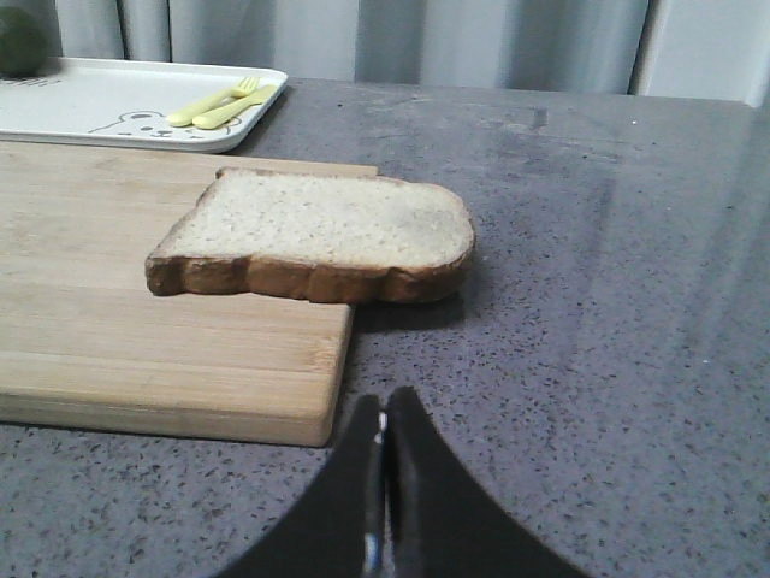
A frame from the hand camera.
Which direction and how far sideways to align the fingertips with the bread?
Left: 1.3 inches
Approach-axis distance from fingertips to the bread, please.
6.3 inches
